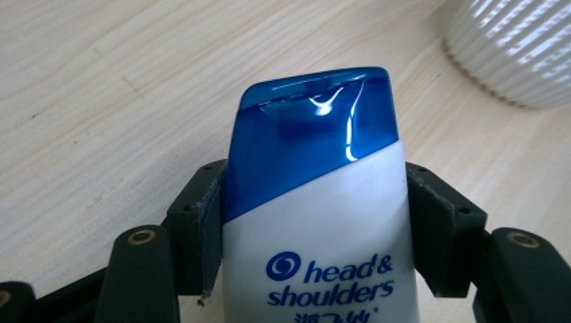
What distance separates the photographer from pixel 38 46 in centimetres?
16.5

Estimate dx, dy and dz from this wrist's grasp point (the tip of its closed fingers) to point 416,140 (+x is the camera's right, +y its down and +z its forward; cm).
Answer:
(7.1, -2.0, 6.6)

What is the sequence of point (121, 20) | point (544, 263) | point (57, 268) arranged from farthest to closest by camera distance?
point (121, 20)
point (57, 268)
point (544, 263)

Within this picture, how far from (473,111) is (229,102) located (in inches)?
6.24

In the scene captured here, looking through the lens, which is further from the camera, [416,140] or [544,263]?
[416,140]

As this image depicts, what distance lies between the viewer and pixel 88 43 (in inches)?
6.70

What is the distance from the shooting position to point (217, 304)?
13.0 centimetres

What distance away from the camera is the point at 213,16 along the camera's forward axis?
18.8 cm

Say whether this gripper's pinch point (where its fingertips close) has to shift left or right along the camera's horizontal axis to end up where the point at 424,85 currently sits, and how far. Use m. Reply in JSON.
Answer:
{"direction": "right", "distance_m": 0.083}

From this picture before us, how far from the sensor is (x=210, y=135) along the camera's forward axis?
6.41 inches

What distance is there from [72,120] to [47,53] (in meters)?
0.046

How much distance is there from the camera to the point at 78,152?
150mm

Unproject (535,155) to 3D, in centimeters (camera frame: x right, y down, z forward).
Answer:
(16.2, -0.4, 18.8)

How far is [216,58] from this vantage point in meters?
0.179

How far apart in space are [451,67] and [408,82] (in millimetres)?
37

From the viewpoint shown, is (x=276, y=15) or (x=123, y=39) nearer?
(x=123, y=39)

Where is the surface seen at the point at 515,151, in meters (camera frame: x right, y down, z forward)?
(0.148, -0.007, 0.187)

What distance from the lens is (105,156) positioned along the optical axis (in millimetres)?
151

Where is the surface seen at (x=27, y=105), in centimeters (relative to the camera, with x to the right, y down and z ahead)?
(-13.7, -3.0, 15.4)

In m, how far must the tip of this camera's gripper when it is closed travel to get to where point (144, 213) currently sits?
0.088

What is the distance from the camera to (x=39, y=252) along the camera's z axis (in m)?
0.134

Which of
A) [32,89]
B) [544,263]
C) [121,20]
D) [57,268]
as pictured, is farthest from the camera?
[121,20]

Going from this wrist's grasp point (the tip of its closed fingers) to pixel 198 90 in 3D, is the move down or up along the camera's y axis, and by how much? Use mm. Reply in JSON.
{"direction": "up", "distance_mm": 49}

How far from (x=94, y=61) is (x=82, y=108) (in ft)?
0.100

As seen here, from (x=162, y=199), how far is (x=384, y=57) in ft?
0.540

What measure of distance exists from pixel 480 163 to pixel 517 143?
0.113 feet
